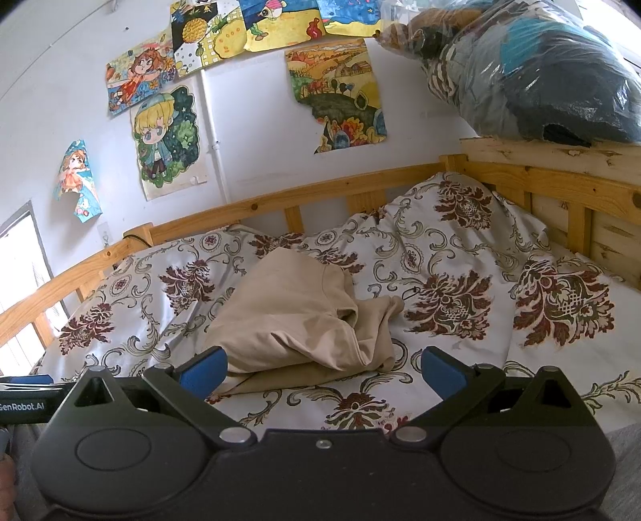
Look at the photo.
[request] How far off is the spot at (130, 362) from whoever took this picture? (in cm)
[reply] Estimated at 46.0 cm.
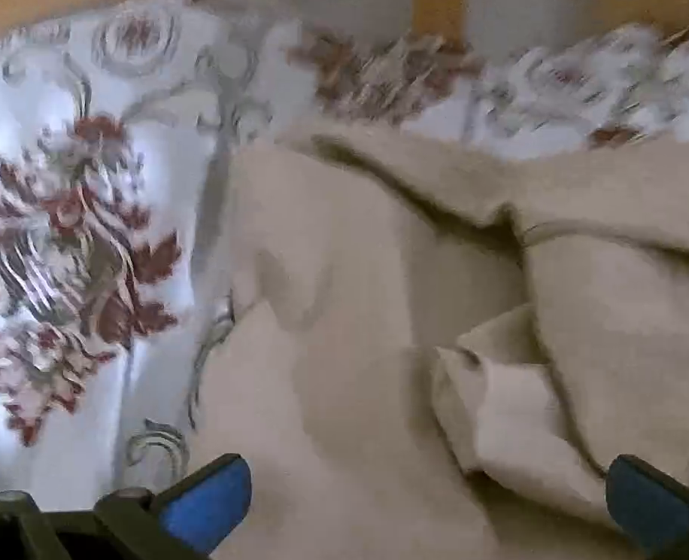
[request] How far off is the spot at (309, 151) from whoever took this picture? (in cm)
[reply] Estimated at 29.7 cm.
